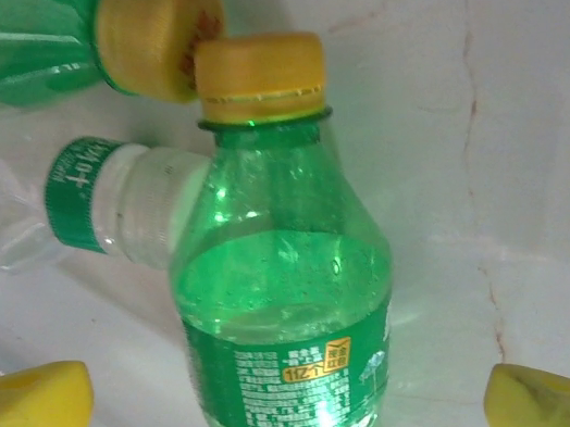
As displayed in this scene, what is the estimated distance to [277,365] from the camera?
0.312 feet

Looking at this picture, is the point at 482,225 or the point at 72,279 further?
the point at 72,279

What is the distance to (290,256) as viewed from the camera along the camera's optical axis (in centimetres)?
9.4

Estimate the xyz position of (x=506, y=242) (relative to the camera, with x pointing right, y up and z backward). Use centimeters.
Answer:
(6.3, -0.8, -12.0)

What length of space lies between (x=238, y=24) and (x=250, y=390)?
10.4 cm

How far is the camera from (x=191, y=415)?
0.226 meters

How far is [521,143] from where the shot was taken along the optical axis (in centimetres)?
11.0

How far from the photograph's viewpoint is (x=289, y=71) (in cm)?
9.0

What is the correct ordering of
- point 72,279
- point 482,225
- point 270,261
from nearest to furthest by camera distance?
point 270,261 < point 482,225 < point 72,279

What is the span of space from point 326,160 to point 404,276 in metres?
0.056

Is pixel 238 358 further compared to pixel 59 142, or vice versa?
pixel 59 142

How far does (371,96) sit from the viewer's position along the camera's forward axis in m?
0.121

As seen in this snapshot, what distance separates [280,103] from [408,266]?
0.073 m

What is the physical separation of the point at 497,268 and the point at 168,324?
0.480 ft

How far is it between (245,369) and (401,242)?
0.065 m

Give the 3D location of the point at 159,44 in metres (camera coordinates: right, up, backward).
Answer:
(-0.028, 0.038, -0.096)

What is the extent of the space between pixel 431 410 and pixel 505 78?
116 millimetres

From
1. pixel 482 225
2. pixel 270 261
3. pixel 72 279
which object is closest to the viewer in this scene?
pixel 270 261

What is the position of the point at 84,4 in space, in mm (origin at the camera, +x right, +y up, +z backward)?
(-46, 48, -100)

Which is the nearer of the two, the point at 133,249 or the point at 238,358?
the point at 238,358

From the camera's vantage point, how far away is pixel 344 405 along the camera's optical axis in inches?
4.07

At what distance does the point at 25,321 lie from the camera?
267mm

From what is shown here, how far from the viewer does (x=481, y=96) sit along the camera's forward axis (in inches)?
4.32
